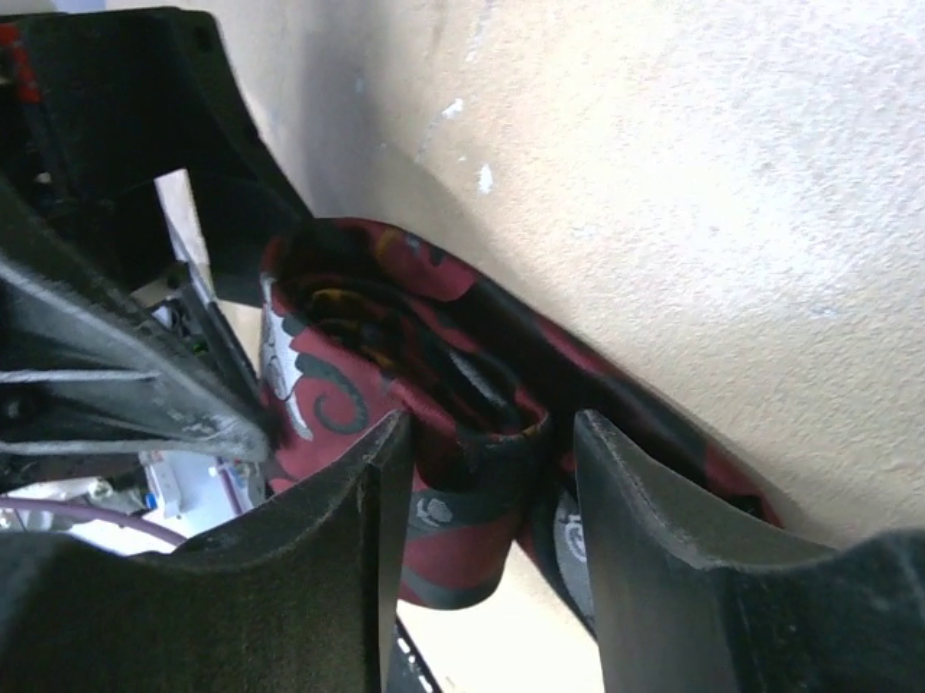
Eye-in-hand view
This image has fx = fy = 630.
Prompt: What is the distance that the fingertips are from the dark maroon patterned fabric necktie? No need to be exact. Spell it out.
Response: Four centimetres.

